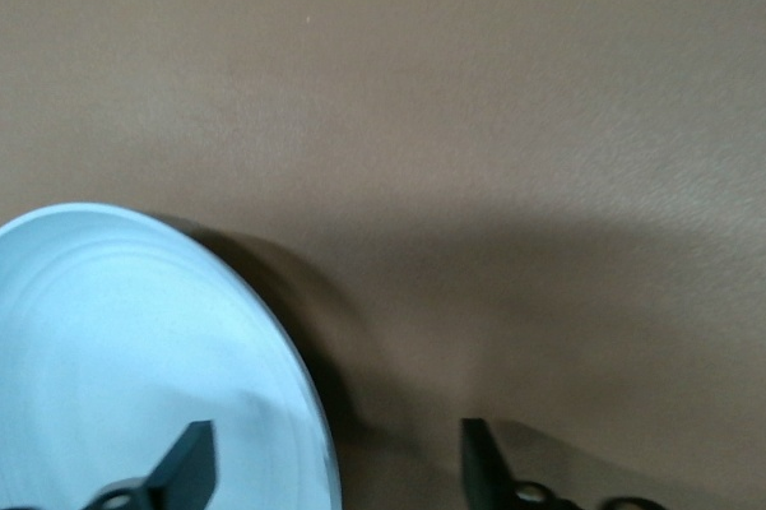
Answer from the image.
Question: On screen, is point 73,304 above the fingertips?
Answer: yes

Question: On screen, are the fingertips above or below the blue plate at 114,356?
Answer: below

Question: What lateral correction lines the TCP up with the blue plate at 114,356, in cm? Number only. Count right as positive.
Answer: -9.7

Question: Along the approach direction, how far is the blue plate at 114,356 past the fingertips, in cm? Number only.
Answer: 4.6

